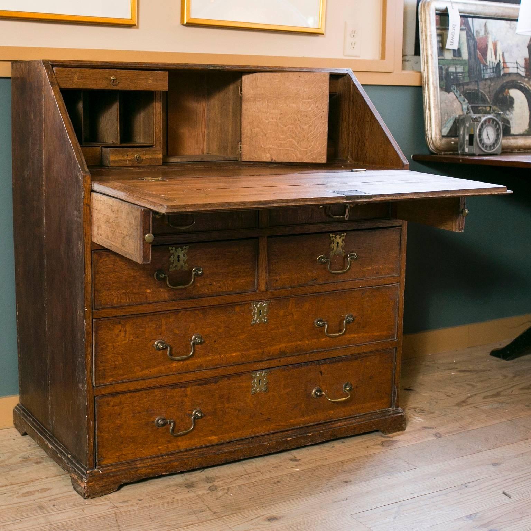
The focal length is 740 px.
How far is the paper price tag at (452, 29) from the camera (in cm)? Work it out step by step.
Edge pixels: (453, 4), (451, 49)
Actual size ≈ 19.6 cm
Size in the image = sqrt((453 - 451)^2 + (49 - 4)^2) = 45 px
Distance from the camera = focal length * actual size / size in the image = 740 * 19.6 / 45 = 322.3 cm
